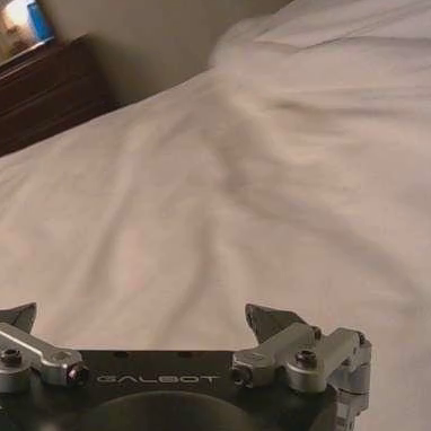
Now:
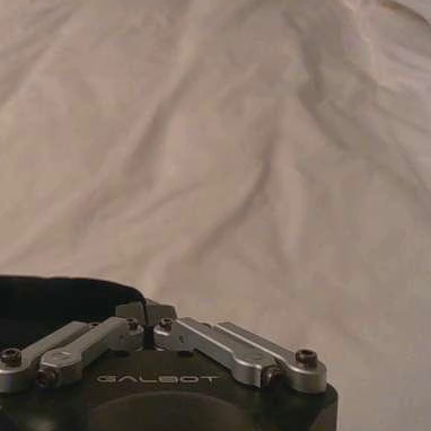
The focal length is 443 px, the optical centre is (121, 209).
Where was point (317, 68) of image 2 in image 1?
[234, 164]
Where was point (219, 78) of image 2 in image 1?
[154, 193]
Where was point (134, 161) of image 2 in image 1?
[91, 280]
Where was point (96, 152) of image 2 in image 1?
[56, 282]
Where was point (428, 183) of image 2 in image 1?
[349, 227]
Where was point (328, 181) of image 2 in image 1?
[262, 248]
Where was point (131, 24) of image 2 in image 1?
[77, 173]
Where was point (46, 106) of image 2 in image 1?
[9, 256]
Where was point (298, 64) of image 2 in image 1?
[217, 165]
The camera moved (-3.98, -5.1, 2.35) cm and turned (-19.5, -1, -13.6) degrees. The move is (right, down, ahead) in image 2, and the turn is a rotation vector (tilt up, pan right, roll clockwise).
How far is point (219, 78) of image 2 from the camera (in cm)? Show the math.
In image 1: (154, 193)
Lens distortion: small
Without the rotation = (154, 193) rotated by (19.5, 1, 13.6) degrees = (186, 45)
Disparity in x = 186 - 219 = -33 px
Pixels from centre = 186 - 121 = 65 px
Depth = (focal length * move right - pixels from centre * move ahead) / disparity = (443 * (-3.98) - 65 * 2.35) / (-33) = (-1763.14 - 152.75) / (-33) = -1915.89 / (-33) = 58.1 cm
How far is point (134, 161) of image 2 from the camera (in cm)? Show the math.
In image 1: (91, 280)
Lens distortion: small
Without the rotation = (91, 280) rotated by (19.5, 1, 13.6) degrees = (101, 121)
Disparity in y = 121 - 161 = -40 px
Pixels from centre = 121 - 209 = -88 px
Depth = (focal length * move down - pixels from centre * move ahead) / disparity = (443 * (-5.1) - (-88) * 2.35) / (-40) = (-2259.3 - (-206.8)) / (-40) = -2052.5 / (-40) = 51.3 cm
